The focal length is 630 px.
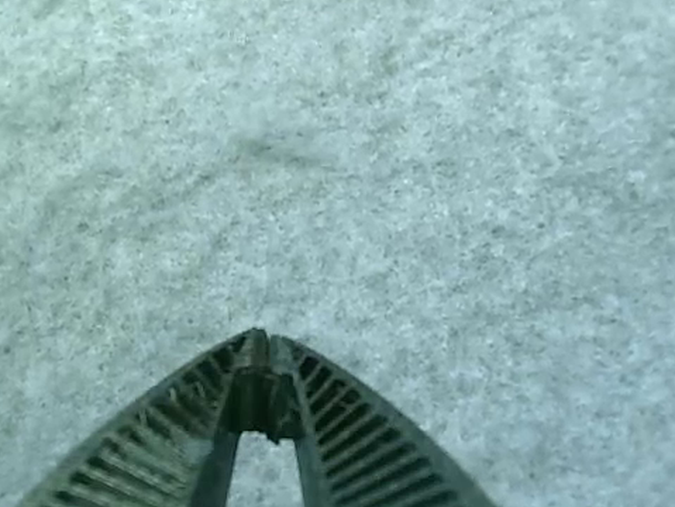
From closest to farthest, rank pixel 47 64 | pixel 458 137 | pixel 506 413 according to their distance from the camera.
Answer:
pixel 506 413
pixel 458 137
pixel 47 64

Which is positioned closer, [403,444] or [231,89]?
[403,444]

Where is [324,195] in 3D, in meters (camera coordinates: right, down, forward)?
(-0.004, -0.017, 0.181)

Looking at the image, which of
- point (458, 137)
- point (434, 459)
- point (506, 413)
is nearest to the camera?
point (434, 459)

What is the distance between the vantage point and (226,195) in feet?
0.601

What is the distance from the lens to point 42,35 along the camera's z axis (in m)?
0.213

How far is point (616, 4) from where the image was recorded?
19.9 cm

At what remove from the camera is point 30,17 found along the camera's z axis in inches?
8.52

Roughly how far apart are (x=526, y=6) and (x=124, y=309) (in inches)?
6.04

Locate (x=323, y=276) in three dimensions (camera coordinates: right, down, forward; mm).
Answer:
(-4, 6, 171)

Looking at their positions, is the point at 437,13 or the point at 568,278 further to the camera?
the point at 437,13

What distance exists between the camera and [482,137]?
0.607 ft

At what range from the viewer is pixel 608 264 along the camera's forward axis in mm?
168

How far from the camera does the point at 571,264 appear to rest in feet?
0.554

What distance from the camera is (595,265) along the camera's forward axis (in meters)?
0.168

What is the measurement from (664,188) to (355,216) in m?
0.083

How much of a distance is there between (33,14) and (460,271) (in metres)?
0.172

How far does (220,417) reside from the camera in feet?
0.334

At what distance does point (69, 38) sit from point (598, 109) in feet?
0.561

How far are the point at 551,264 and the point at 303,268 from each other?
65 mm

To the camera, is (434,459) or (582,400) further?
(582,400)

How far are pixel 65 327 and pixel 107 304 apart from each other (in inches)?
0.49

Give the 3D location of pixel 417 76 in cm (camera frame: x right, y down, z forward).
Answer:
(2.5, -5.4, 19.5)
